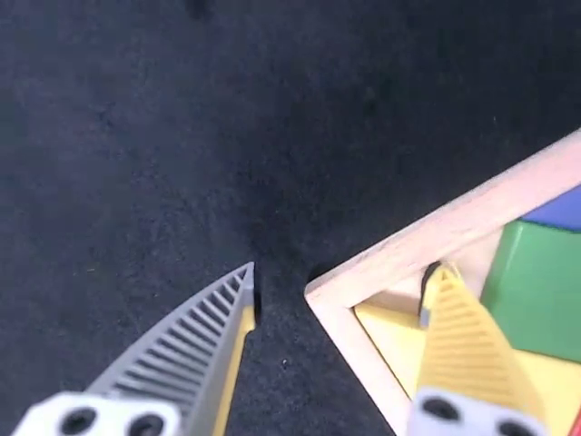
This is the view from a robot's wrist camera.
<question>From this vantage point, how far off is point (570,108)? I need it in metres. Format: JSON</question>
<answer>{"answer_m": 0.106}</answer>
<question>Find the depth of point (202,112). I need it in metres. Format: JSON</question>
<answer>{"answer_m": 0.117}</answer>
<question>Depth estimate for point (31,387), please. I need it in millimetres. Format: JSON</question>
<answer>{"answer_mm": 144}</answer>
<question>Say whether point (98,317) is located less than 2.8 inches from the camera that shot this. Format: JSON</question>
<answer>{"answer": false}</answer>
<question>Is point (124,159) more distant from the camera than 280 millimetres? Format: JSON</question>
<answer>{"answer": false}</answer>
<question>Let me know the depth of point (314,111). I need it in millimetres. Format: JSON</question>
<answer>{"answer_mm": 113}</answer>
